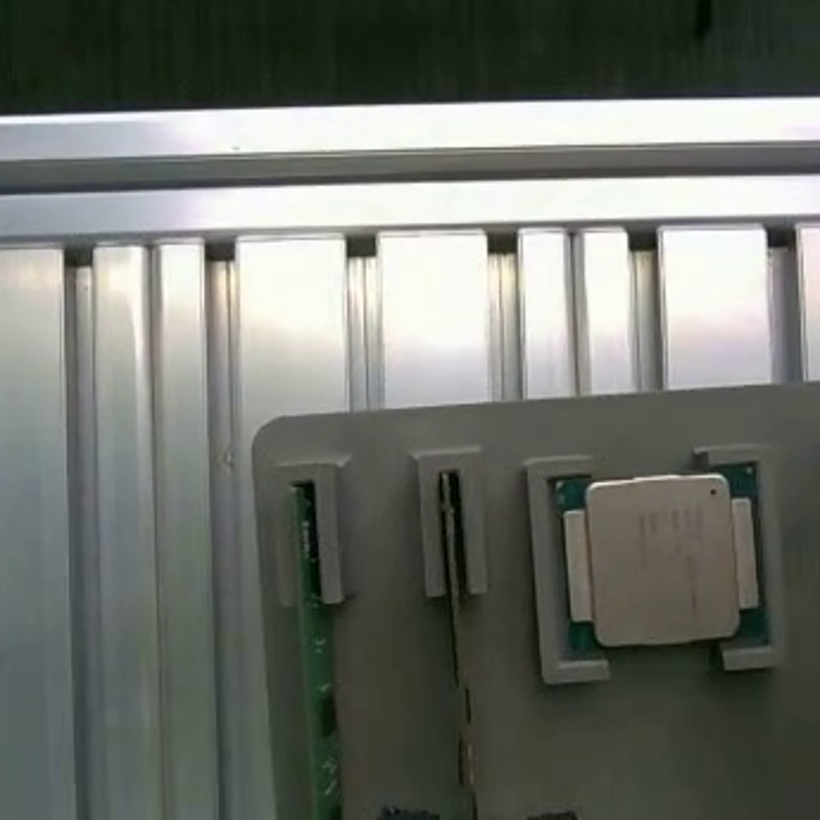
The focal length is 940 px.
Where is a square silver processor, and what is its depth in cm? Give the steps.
Position in the image: (659, 528)
Edges: (657, 476), (668, 642)
Span in the image = sqrt((668 - 657)^2 + (642 - 476)^2) = 166 px
True span ≈ 4.3 cm
Depth = focal length * true span / span in the image = 940 * 4.3 / 166 = 24.3 cm
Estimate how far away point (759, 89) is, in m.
1.137
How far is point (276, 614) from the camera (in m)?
0.255
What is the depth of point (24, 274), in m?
0.261
